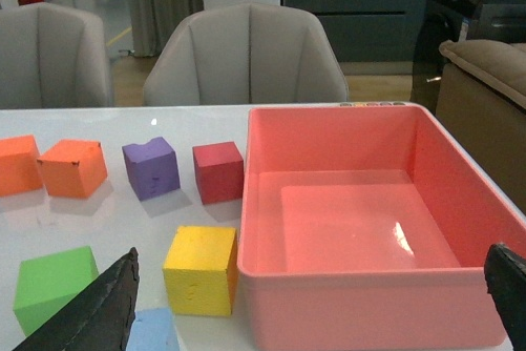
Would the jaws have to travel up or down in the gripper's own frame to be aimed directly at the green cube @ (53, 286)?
down

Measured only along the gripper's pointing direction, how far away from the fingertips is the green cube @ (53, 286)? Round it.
18 centimeters

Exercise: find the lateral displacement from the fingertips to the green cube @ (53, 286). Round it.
19 centimeters left

